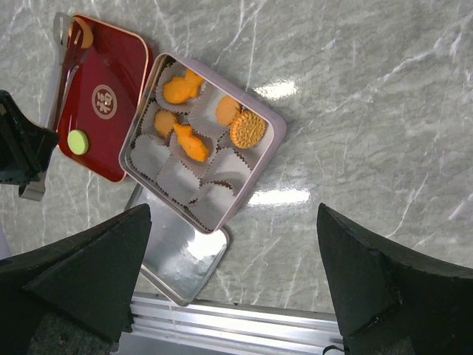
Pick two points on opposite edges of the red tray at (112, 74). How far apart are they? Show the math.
Actual span: about 24.1 cm
Edges: (83, 164), (116, 27)
Apparent span = sqrt((116 - 83)^2 + (164 - 27)^2) = 141 px
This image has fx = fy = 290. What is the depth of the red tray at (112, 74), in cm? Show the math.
Distance = focal length * actual span / apparent span = 290 * 24.1 / 141 = 49.6 cm
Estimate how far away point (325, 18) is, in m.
0.329
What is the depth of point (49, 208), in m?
0.612
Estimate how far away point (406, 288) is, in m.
0.067
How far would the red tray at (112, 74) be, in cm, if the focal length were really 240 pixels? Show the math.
Distance = focal length * actual span / apparent span = 240 * 24.1 / 141 = 41.0 cm
